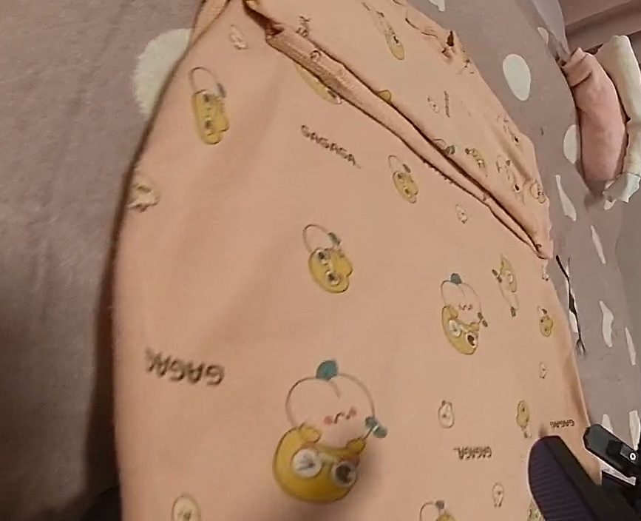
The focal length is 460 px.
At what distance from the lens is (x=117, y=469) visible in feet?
0.288

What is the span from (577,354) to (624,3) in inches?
56.44

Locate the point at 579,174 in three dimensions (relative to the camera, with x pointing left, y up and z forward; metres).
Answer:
(-0.428, 0.158, 0.668)

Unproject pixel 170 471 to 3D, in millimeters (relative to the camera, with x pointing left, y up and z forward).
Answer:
(37, -48, 95)

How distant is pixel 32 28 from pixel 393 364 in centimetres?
17.7

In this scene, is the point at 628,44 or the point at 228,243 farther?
the point at 628,44

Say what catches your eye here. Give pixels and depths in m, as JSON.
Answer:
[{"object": "peach shirt", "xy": [338, 294], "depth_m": 0.162}]

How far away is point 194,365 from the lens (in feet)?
0.366

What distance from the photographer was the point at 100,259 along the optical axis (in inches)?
4.14

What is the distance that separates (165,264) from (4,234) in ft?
0.144

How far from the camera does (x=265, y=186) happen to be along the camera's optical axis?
0.154m

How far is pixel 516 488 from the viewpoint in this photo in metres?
0.213

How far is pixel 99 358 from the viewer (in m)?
0.096

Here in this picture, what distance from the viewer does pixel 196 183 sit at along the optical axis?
0.132m

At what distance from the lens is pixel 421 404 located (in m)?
0.176

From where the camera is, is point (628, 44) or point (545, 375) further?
point (628, 44)

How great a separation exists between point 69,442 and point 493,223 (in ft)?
0.962

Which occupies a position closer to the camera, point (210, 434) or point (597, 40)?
point (210, 434)
